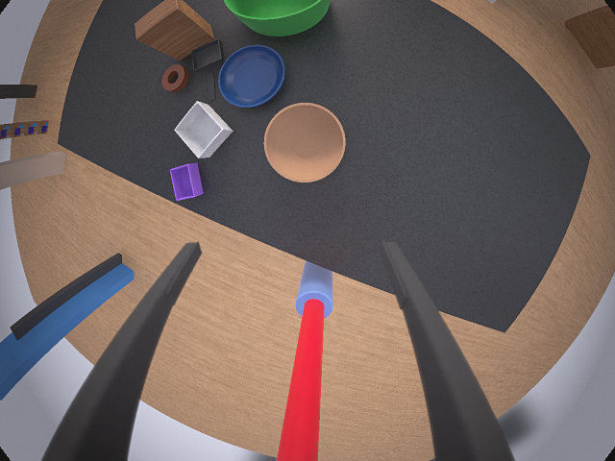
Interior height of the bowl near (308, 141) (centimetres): 4cm
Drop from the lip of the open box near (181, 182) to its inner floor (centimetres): 3cm
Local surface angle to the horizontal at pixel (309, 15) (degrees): 85°
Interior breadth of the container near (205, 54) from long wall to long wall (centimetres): 5cm
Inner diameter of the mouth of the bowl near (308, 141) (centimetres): 14cm
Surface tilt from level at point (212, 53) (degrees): 0°
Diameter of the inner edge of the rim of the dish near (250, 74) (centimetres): 13cm
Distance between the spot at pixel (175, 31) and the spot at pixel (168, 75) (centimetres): 13cm
